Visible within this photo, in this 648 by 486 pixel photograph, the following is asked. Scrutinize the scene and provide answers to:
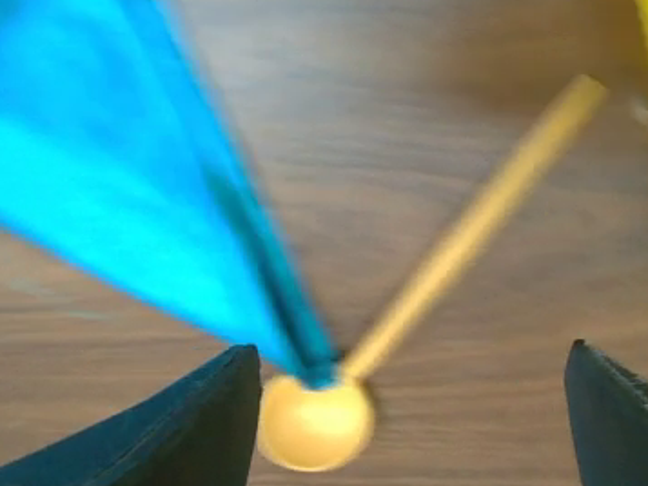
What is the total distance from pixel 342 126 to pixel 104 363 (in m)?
0.151

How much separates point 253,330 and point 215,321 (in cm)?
1.4

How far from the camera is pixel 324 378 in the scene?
25.6 cm

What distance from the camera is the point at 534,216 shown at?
20.4 centimetres

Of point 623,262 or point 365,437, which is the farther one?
point 365,437

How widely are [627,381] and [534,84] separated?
3.77 inches

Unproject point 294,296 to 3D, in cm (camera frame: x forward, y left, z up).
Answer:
(24.4, 0.9, -1.8)

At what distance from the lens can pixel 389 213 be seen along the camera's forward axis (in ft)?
0.712

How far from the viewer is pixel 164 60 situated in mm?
209

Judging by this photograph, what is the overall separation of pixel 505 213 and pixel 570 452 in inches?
4.13

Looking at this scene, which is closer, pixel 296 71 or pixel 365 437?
pixel 296 71

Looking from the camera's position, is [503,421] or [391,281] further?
[503,421]

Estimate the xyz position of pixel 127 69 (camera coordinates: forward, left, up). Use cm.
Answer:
(21.3, 5.5, 4.9)

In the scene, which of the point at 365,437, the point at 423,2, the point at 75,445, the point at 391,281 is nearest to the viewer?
the point at 75,445

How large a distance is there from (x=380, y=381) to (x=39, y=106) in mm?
143

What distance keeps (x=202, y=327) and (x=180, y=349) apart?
23mm

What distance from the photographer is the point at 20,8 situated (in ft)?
0.697

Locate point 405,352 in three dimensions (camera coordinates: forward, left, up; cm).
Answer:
(24.7, -2.9, -3.8)

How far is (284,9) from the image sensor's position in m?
0.192

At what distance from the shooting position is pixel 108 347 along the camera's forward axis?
288 millimetres

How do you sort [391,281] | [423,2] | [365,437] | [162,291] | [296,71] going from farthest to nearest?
1. [365,437]
2. [162,291]
3. [391,281]
4. [296,71]
5. [423,2]

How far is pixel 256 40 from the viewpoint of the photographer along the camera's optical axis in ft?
0.653

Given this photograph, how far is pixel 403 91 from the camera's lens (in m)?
0.195
